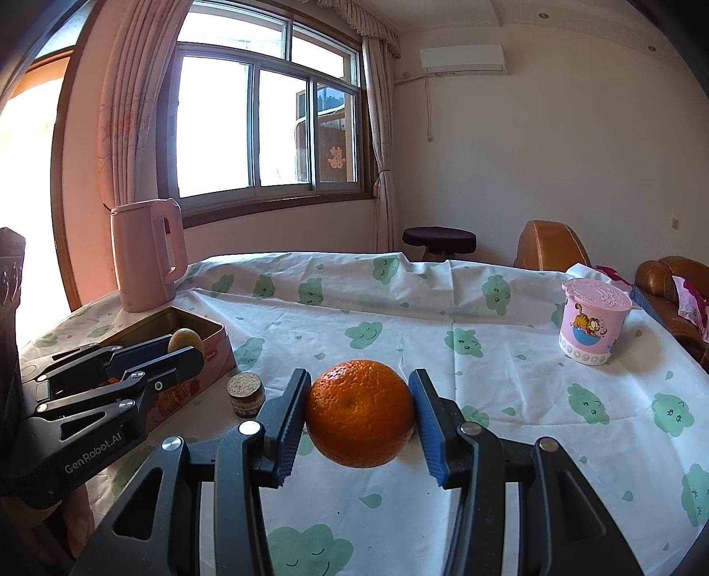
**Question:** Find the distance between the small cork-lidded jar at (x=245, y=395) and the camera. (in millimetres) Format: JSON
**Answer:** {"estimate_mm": 203}

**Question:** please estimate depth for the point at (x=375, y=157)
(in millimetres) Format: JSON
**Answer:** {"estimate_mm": 2163}

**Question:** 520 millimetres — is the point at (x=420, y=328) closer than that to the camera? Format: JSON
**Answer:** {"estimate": true}

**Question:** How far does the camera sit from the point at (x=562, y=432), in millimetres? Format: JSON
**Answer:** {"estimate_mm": 168}

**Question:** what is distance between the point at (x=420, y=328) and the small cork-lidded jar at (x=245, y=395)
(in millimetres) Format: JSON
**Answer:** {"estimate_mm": 233}

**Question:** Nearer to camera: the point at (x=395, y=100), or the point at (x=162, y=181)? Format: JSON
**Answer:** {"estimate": "point at (x=162, y=181)"}

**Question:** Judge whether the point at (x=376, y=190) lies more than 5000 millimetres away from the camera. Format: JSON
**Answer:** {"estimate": false}

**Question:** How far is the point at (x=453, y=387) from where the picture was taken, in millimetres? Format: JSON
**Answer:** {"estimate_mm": 238}

